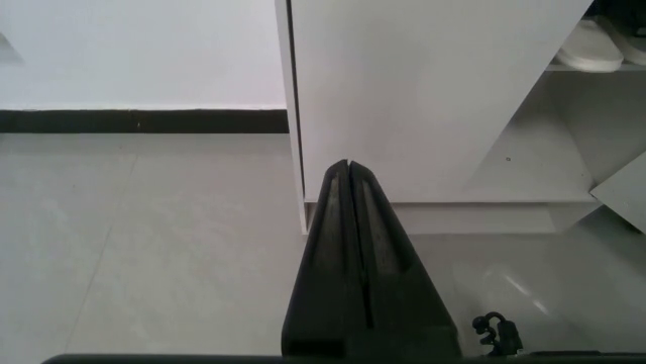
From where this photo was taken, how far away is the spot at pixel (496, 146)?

Around 46.3cm.

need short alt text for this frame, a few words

Black gripper facing a white cabinet

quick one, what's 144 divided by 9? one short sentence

144 divided by 9 is 16.

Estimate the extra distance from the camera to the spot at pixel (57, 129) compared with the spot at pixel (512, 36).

Looks like 37.3cm.

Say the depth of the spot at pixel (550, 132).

That's 46.9cm.

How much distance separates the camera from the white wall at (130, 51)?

49.5cm.

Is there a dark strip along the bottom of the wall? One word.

Yes

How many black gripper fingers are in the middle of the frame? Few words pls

Two fingers

